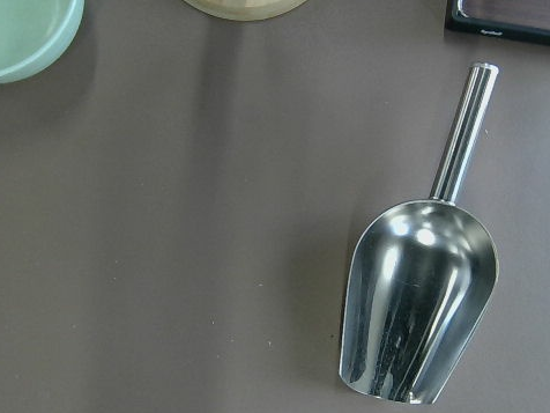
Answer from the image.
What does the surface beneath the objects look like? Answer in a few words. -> plain, flat, greyish-brown surface
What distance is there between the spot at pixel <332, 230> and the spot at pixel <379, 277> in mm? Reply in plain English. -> The spot at pixel <332, 230> and the spot at pixel <379, 277> are 51 mm apart.
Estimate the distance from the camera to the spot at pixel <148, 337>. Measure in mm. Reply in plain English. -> In camera coordinates, the spot at pixel <148, 337> has a depth of 387 mm.
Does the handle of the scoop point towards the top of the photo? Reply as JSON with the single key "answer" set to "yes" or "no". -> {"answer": "yes"}
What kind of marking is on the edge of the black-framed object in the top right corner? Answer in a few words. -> small white lettering
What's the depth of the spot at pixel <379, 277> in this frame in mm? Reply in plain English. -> The spot at pixel <379, 277> sits 366 mm from the camera.
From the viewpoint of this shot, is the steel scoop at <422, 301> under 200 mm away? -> No.
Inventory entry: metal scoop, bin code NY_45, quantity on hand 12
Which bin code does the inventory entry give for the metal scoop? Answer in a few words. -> NY_45
